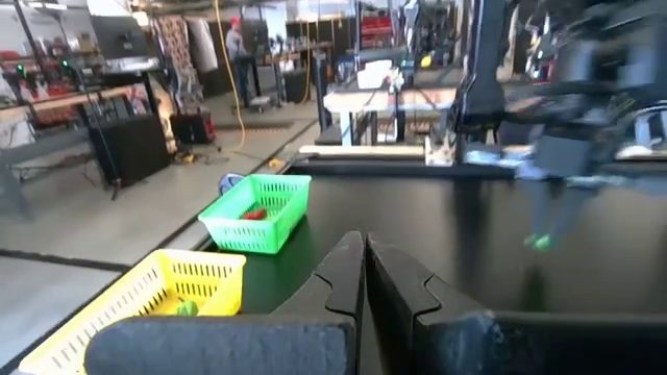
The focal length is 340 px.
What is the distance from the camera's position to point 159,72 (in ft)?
13.19

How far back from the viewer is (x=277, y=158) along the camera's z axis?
352.4cm

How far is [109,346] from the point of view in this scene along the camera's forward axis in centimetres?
3.5

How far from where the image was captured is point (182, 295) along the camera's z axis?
37.7 centimetres

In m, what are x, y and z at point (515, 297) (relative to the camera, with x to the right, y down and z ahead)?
(0.184, 0.110, 0.343)

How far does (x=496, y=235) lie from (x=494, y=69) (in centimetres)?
28.3

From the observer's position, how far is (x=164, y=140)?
359.6cm

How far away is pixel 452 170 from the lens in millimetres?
648

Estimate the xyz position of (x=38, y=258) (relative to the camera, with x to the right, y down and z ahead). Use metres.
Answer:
(-1.914, 0.441, 2.146)

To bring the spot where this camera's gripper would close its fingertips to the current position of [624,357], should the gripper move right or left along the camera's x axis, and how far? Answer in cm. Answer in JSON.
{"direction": "right", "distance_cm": 2.1}

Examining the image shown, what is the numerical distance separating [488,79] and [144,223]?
8.469ft

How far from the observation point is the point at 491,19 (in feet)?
1.71

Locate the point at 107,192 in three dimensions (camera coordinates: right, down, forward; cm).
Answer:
(-212.2, 1.8, 311.6)

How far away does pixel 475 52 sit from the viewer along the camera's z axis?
54.6cm

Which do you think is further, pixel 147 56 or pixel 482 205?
pixel 147 56

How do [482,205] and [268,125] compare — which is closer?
[482,205]

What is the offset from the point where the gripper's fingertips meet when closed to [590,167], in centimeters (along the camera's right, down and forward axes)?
(21.5, -3.9, 18.6)

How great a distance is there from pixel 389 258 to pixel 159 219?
9.119ft

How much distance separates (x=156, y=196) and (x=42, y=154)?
45.27 inches

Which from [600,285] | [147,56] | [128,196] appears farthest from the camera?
[147,56]

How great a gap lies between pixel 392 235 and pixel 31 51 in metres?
4.43

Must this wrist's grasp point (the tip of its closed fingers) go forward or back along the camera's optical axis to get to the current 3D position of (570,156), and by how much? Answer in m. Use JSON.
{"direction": "forward", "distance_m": 0.187}

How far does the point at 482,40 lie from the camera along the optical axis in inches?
21.12

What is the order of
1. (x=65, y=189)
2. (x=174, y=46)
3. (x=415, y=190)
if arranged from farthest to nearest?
(x=174, y=46), (x=65, y=189), (x=415, y=190)

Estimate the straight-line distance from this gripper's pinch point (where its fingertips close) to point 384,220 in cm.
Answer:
40.7

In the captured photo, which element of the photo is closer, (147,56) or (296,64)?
(147,56)

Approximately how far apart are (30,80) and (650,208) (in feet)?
14.59
